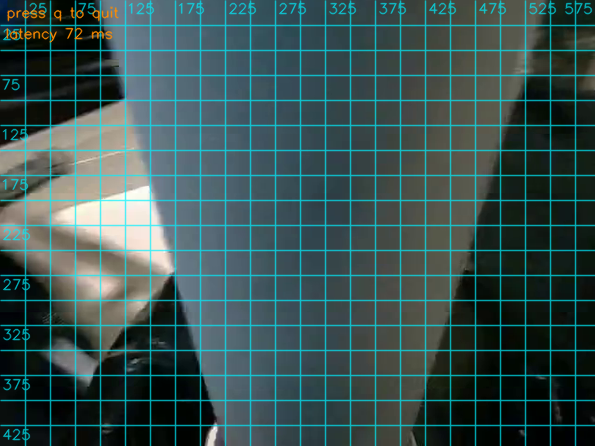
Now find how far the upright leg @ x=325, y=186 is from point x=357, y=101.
about 0.010 meters
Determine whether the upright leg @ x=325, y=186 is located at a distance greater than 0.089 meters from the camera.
nope
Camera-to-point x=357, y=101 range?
about 0.038 meters
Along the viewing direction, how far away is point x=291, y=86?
about 0.037 meters
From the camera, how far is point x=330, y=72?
about 0.036 meters
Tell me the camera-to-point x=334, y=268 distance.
about 0.048 meters
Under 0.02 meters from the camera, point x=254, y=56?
nope
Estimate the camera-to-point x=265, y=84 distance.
about 0.038 meters
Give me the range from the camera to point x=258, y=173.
about 0.042 meters
